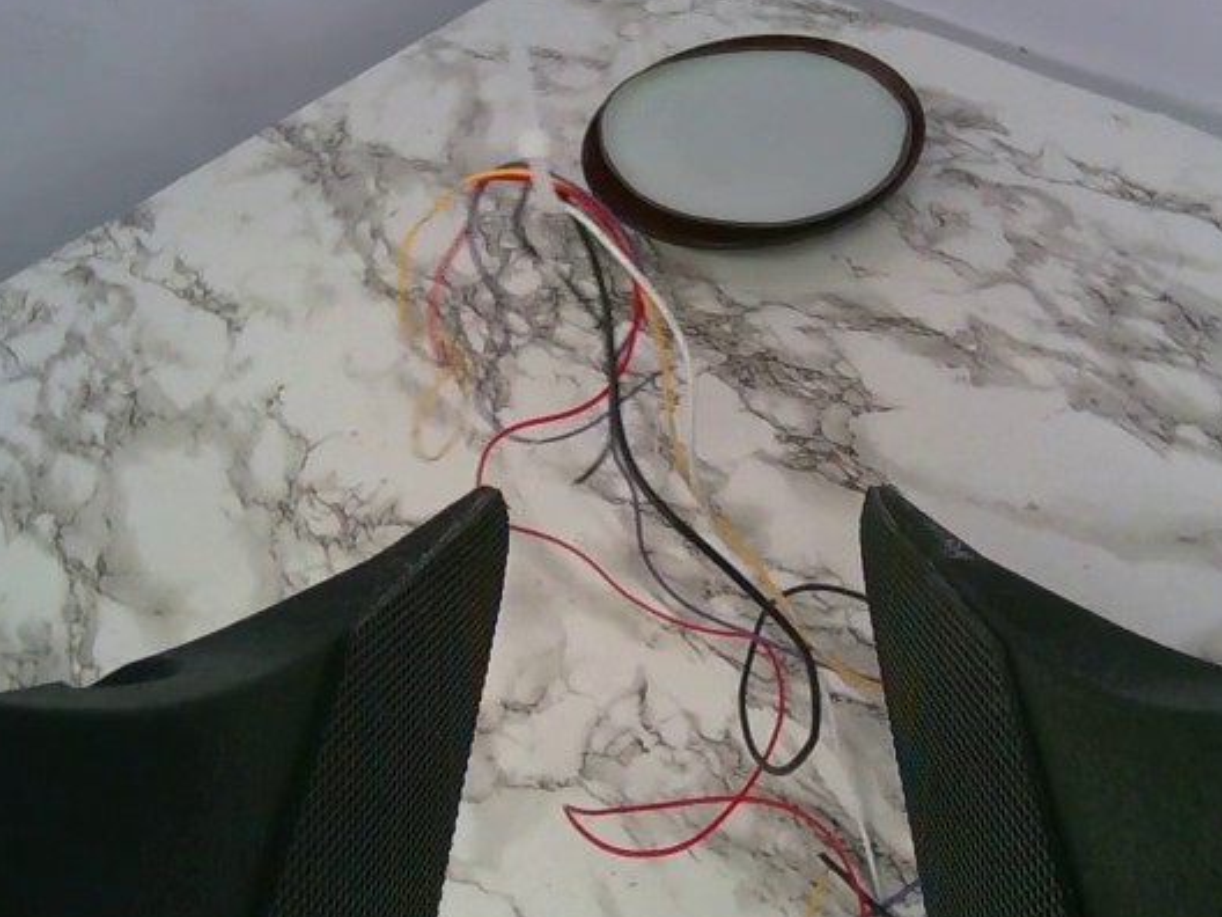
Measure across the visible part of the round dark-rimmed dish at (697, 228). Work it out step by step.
Real size ≈ 20.2 cm
Edge pixels: (584, 141), (922, 141)
Apparent size = 922 − 584 = 338 px
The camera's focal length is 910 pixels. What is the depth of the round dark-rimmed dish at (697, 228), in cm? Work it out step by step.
Depth = focal length × real size ÷ apparent size = 910 × 20.2 ÷ 338 = 54.4 cm
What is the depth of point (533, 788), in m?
0.349
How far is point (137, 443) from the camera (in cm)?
48.9
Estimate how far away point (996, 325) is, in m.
0.461
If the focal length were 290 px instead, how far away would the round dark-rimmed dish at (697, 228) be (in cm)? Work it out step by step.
Depth = focal length × real size ÷ apparent size = 290 × 20.2 ÷ 338 = 17.3 cm
